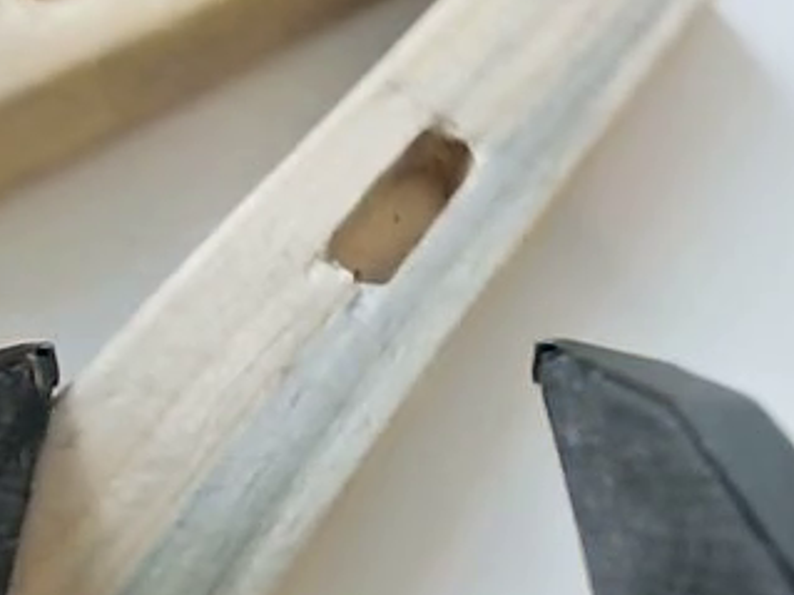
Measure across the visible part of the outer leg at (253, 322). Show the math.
Actual size ≈ 3.4 cm
Edges: (176, 269), (389, 416)
Size in the image = √((389 - 176)² + (416 - 269)²) = 259 px
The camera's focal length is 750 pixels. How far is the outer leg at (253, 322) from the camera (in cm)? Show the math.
Depth = focal length × actual size / size in the image = 750 × 3.4 / 259 = 9.8 cm
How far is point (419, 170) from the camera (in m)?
0.115
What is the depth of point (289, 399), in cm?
9.7
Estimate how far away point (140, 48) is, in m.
0.113
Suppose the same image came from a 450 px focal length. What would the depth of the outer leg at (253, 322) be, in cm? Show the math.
Depth = focal length × actual size / size in the image = 450 × 3.4 / 259 = 5.9 cm
